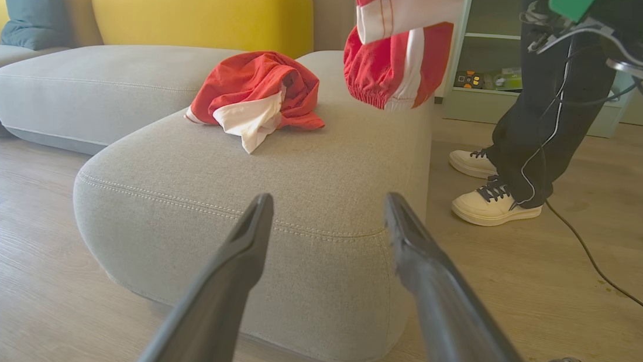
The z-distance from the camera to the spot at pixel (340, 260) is 34 centimetres.
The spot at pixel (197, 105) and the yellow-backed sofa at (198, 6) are 105 centimetres apart.
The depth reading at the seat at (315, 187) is 38 centimetres.
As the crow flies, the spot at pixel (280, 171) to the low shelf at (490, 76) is 147 centimetres.
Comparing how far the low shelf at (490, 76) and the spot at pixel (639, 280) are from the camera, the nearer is the spot at pixel (639, 280).
